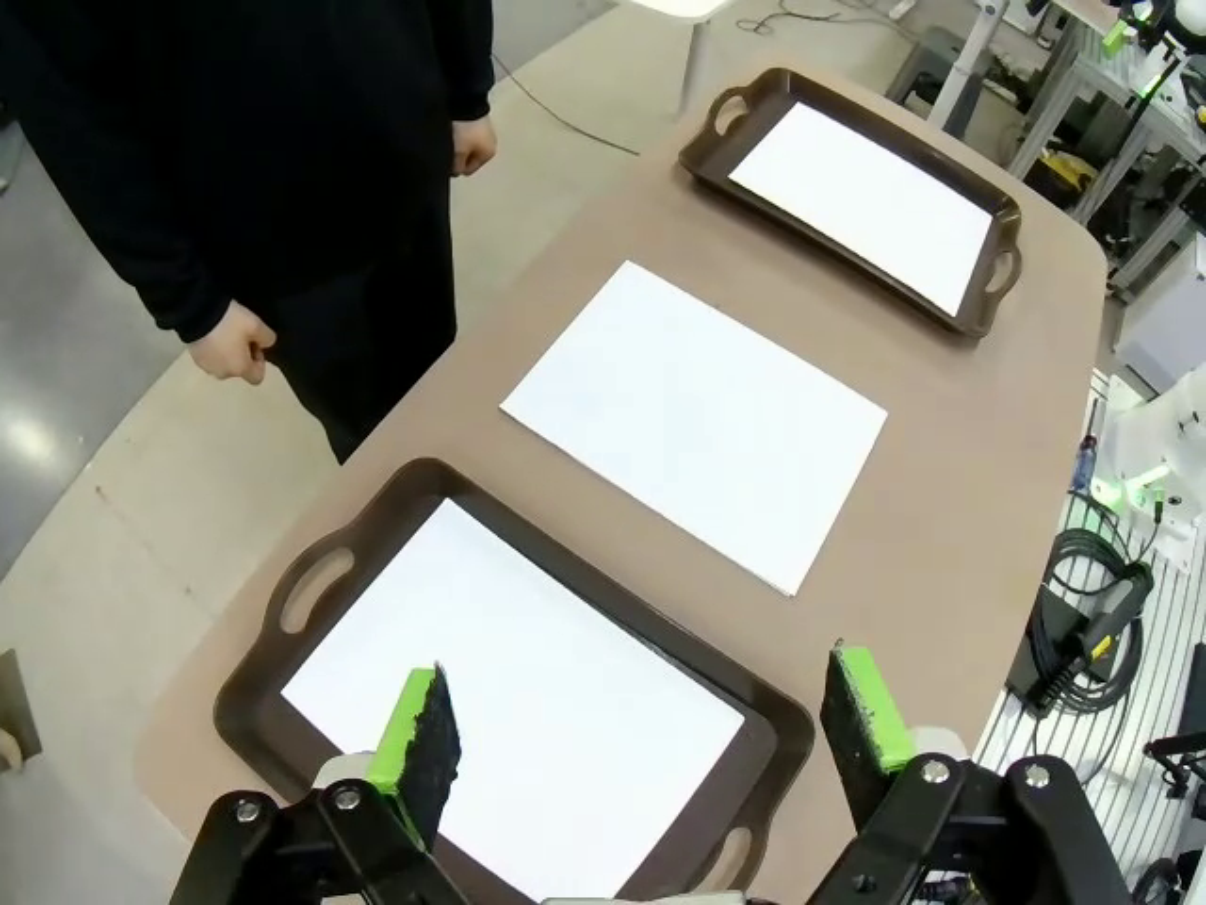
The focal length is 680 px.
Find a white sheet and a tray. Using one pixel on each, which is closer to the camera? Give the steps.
White sheet: at (735, 438), depth ~ 59.5 cm
Tray: at (713, 151), depth ~ 73.4 cm
Compare the depths: 59.5 < 73.4
Answer: white sheet
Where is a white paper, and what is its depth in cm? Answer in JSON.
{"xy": [592, 740], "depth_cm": 48.1}
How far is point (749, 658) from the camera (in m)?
0.517
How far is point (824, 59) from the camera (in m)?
2.260
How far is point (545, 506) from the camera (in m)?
0.557
